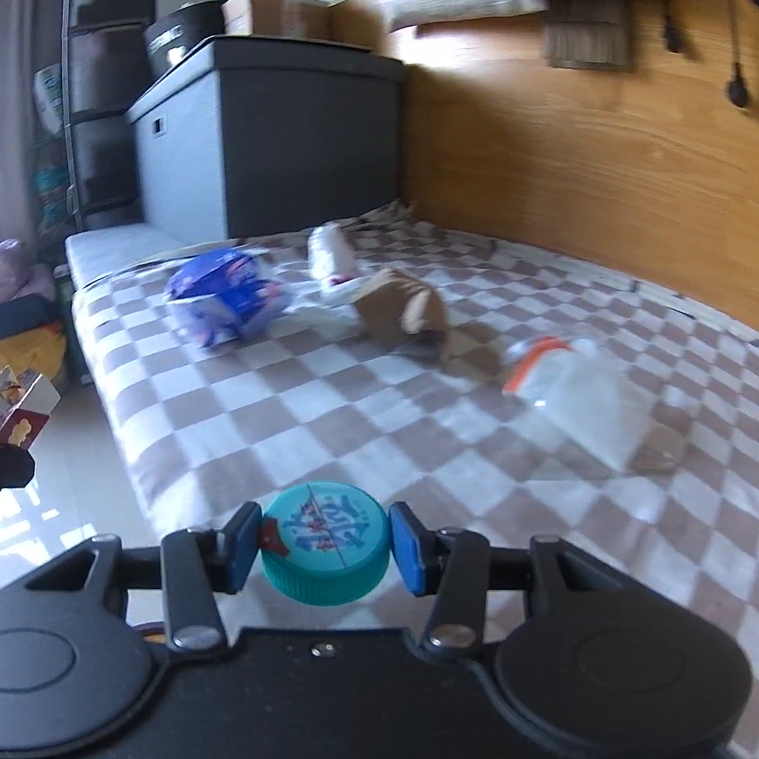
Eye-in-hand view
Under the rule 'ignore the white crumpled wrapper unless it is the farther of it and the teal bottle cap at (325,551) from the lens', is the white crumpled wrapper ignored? no
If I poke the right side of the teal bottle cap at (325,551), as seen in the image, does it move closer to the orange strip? no
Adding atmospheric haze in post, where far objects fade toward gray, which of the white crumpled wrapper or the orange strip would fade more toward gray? the white crumpled wrapper
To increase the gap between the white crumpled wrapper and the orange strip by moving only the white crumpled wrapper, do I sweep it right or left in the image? left
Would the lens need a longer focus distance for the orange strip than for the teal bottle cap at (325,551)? yes
